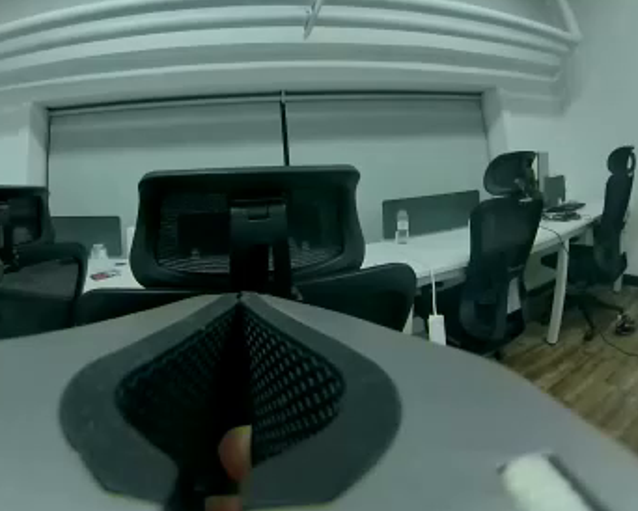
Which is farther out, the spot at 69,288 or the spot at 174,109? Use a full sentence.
Checking the spot at 69,288 against the spot at 174,109, the farther from the camera turns out to be the spot at 174,109.
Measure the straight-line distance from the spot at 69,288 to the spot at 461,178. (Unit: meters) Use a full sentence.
Measured point to point, the spot at 69,288 and the spot at 461,178 are 2.45 meters apart.
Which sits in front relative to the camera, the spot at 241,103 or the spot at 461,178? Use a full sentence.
Comparing how far the spot at 241,103 and the spot at 461,178 are from the camera, the nearer is the spot at 241,103.
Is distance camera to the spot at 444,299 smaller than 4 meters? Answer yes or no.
Yes.
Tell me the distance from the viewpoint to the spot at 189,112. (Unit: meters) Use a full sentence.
The z-distance from the camera to the spot at 189,112 is 1.51 meters.
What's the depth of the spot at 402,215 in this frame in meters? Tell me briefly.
The scene depth at the spot at 402,215 is 1.65 meters.
